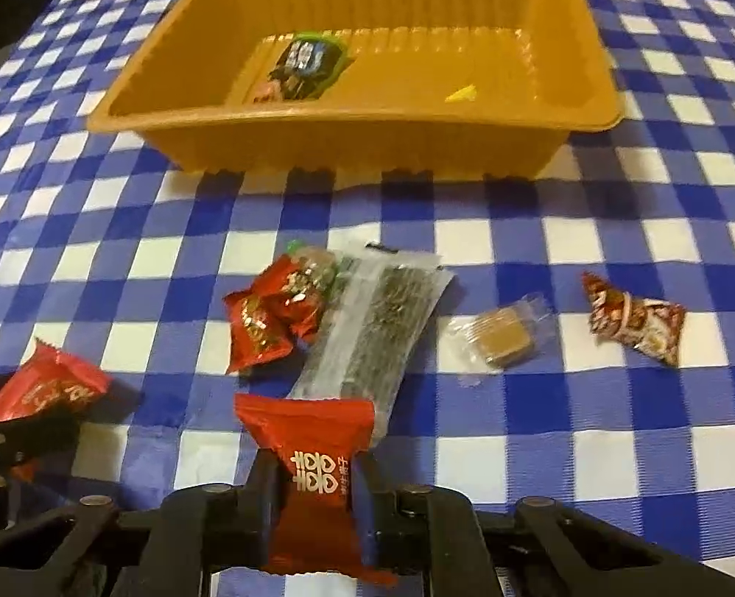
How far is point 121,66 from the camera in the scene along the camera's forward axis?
0.417 meters

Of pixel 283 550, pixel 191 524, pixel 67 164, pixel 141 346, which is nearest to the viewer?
pixel 191 524

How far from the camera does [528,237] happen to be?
0.864ft

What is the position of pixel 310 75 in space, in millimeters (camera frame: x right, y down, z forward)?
(-35, -146, 338)

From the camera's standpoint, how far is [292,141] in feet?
0.915

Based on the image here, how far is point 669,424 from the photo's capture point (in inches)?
7.96

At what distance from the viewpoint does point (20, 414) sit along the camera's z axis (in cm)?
19.6

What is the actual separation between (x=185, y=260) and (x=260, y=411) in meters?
0.158

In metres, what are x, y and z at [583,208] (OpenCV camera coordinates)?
(0.113, -0.047, 0.270)

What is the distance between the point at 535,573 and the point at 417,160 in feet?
0.787

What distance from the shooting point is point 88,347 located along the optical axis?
26.0 centimetres

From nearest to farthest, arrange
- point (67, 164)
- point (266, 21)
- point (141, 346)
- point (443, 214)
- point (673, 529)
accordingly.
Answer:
point (673, 529) → point (141, 346) → point (443, 214) → point (67, 164) → point (266, 21)

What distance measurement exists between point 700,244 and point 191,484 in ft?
0.893

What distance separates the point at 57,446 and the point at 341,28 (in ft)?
1.151

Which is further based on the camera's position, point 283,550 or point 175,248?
point 175,248

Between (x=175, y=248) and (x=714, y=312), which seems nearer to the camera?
(x=714, y=312)

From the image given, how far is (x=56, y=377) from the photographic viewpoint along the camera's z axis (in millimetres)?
210

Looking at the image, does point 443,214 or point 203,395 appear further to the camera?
point 443,214

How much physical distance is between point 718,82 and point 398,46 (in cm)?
24.0

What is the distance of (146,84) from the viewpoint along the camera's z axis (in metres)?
0.300

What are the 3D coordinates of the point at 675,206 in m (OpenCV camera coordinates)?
(0.168, -0.052, 0.264)

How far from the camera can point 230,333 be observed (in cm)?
24.0

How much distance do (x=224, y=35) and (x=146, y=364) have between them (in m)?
0.263
